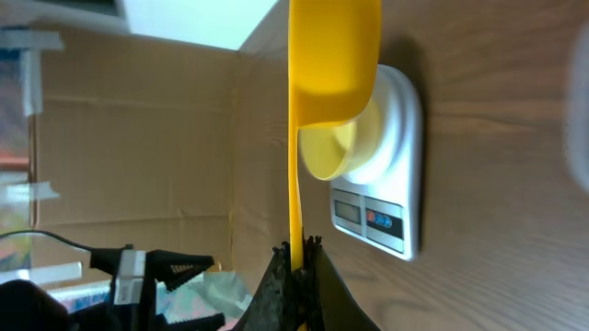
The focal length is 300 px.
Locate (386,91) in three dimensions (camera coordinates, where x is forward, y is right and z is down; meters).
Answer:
(0.317, 0.101, -0.077)

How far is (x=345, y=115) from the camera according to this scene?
0.353ft

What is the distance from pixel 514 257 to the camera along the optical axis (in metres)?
0.236

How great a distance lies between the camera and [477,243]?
10.38 inches

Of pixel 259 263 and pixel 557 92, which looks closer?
pixel 557 92

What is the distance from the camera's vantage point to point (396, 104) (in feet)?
1.010

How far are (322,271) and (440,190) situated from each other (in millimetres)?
268

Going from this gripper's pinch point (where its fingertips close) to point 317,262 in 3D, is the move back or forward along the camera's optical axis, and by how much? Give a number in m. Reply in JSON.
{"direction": "back", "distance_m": 0.017}

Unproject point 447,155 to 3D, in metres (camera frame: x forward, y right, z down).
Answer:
(0.293, 0.154, -0.008)

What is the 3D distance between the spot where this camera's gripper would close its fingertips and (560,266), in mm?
226

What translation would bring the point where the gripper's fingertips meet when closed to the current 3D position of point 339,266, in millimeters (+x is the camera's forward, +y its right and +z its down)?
(369, 74, 124)

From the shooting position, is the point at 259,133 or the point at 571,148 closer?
the point at 571,148

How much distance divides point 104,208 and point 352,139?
3.071 feet

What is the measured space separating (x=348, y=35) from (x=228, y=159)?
1.016 metres

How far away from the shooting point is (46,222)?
892 mm

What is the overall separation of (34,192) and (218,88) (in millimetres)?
642

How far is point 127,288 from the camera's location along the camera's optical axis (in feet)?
0.979

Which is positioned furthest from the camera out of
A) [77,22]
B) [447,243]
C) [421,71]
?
[77,22]

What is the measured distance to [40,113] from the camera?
87.6 cm

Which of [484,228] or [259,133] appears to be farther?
[259,133]

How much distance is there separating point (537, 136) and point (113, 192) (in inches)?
41.49

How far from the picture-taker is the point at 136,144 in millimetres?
966

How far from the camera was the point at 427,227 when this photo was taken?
313 millimetres

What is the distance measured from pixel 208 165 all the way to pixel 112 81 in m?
0.399

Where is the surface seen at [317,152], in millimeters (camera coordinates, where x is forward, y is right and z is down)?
(394, 35, -15)

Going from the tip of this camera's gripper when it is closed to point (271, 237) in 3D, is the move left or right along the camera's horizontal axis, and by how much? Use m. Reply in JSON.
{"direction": "left", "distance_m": 0.051}

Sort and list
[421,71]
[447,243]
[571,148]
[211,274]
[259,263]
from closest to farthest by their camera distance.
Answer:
[571,148] → [447,243] → [421,71] → [259,263] → [211,274]
